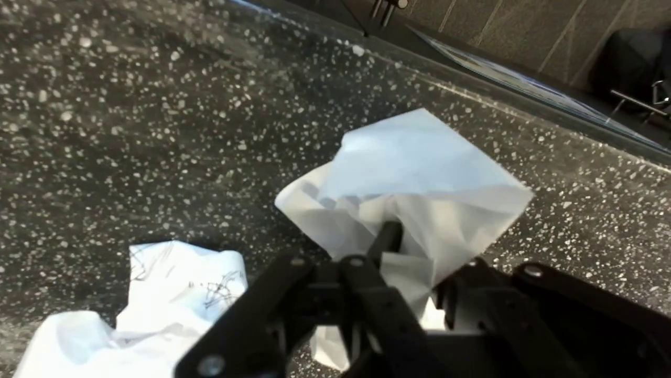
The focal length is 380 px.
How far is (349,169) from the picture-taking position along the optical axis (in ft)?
0.521

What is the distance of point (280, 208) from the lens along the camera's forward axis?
0.179 metres

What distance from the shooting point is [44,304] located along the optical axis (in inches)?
8.00

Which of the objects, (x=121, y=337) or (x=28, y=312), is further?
(x=28, y=312)

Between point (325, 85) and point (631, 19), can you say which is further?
point (631, 19)

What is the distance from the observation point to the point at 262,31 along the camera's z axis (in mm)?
143

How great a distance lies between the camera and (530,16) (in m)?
0.933

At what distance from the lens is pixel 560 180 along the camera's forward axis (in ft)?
0.610

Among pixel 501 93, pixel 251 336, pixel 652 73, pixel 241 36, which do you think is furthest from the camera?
pixel 652 73

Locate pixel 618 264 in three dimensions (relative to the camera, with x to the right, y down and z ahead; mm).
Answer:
(160, 42, 219)

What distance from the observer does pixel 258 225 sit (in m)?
0.188

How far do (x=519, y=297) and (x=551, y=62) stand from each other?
1083 millimetres

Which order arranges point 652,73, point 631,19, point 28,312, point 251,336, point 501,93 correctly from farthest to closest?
point 631,19, point 652,73, point 28,312, point 501,93, point 251,336

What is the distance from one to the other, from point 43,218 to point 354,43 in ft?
0.526

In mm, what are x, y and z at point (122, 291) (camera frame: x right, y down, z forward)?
(-113, 53, 203)

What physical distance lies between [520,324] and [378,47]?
11.2cm

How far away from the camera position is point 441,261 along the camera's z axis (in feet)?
0.443

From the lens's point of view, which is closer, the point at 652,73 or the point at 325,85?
the point at 325,85

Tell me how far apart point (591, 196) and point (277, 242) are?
159 mm

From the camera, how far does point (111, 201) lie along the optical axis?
0.175 meters

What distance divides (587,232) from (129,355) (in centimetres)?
22.4

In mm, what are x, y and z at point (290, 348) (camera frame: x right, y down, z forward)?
(-14, 49, 119)

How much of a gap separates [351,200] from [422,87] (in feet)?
0.179
